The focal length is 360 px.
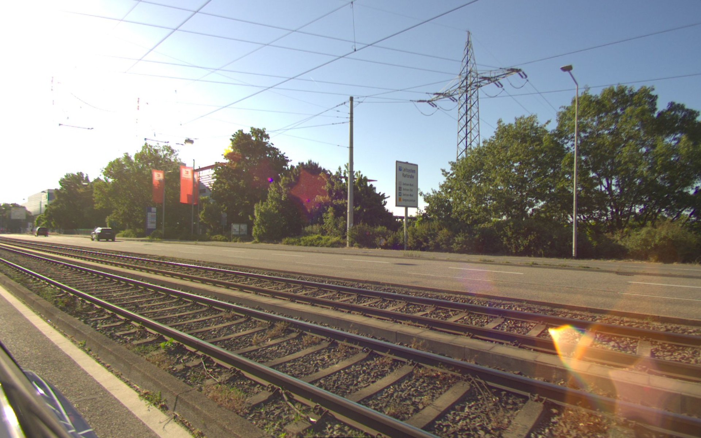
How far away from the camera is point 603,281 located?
1084 cm

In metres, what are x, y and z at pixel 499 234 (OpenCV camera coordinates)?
(8.62, 0.93, 20.35)

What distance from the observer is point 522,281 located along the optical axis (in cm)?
1033

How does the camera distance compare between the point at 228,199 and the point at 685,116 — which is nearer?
the point at 685,116

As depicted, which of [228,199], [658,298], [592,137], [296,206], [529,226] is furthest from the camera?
[228,199]

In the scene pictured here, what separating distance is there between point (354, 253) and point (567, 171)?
545 inches

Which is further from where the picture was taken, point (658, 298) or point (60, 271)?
point (60, 271)

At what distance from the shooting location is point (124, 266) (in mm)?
14956

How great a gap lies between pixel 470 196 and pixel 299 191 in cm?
1841

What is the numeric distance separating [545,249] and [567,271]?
5333 mm

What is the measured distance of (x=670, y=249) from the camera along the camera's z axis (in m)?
16.3

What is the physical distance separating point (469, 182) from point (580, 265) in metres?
13.3

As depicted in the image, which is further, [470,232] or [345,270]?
[470,232]

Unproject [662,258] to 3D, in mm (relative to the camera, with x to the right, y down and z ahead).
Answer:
(14174, 1764, 16274)

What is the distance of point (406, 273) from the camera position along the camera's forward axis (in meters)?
12.1

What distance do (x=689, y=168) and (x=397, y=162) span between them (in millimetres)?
15815

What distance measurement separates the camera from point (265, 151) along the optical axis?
156 ft

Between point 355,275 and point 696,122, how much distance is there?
24966 mm

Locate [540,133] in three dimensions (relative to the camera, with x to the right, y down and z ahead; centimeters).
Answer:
(1485, -625, 2766)

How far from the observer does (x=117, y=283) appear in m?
10.6

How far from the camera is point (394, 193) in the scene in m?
23.8

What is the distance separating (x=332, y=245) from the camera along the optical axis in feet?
93.2

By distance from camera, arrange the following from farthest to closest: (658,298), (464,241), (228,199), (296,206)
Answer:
1. (228,199)
2. (296,206)
3. (464,241)
4. (658,298)
